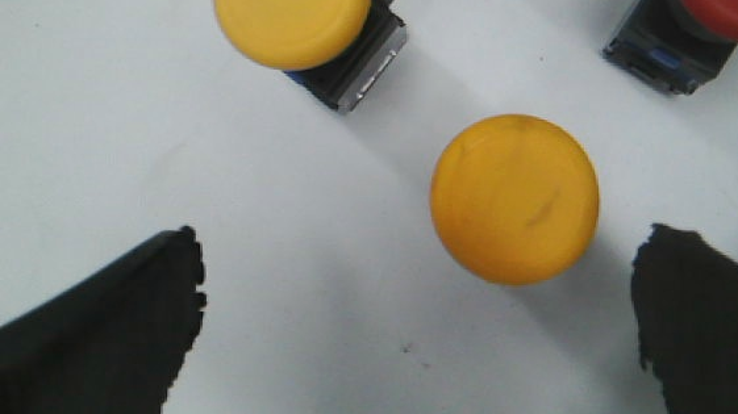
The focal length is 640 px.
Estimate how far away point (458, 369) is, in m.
0.212
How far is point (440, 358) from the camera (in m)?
0.213
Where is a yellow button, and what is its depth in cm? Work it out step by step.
Location: (516, 189)
Endpoints: (514, 115), (514, 284)
Span in pixels = 284 - 115 = 169 px
Actual span ≈ 3.8 cm
Distance from the camera = focal length × actual span / span in pixels = 640 × 3.8 / 169 = 14.4 cm
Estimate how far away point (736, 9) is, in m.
0.143
